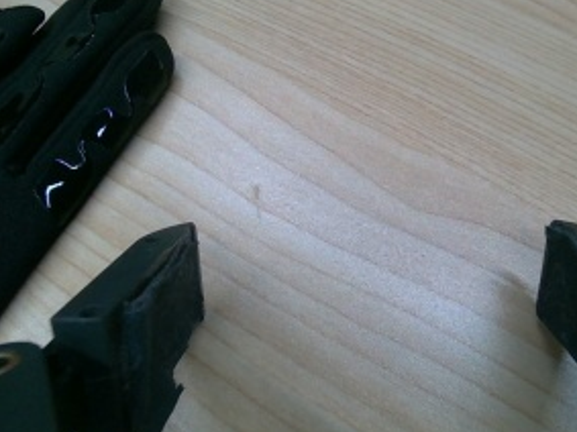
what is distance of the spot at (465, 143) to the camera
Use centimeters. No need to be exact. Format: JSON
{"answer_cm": 12}
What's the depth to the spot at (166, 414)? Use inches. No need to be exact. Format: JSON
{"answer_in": 3}
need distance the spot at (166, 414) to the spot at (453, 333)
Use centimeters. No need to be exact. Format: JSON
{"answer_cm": 6}
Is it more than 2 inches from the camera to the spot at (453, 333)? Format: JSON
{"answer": true}
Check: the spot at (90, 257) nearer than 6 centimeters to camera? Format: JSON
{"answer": false}
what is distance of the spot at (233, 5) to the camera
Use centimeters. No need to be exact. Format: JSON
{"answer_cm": 16}
